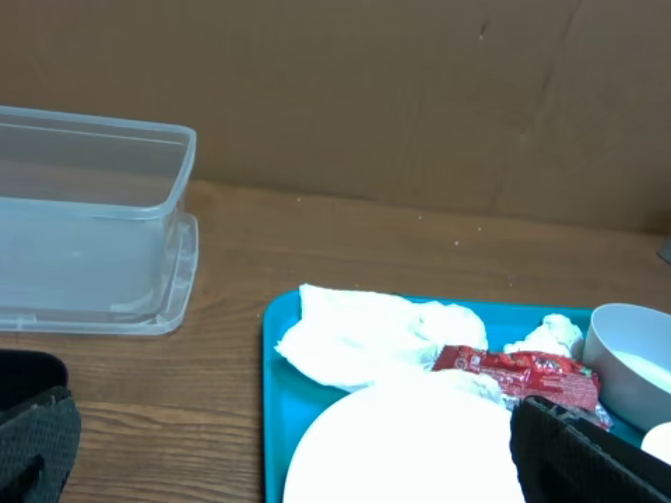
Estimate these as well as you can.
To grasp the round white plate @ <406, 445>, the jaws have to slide right.
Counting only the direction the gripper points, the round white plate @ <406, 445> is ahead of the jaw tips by 0.13m.
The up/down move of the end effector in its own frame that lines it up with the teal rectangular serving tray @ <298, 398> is 0.15m down.
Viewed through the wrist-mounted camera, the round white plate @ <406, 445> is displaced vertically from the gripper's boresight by 0.16m down.
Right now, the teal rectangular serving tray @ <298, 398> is 0.22m from the gripper tips.
